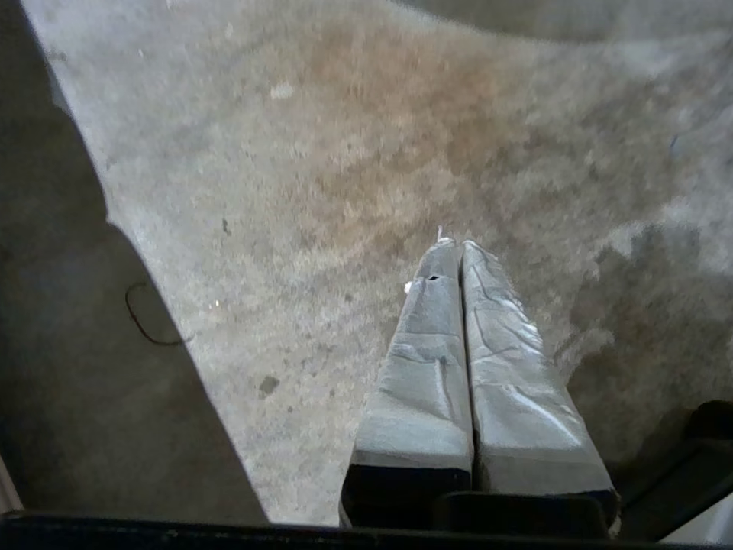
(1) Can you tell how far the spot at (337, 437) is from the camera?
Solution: About 572 mm from the camera.
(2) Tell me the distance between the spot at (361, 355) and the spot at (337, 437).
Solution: ~99 mm
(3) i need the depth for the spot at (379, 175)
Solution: That's 573 mm.
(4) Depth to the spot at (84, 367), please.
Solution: I'd say 608 mm.
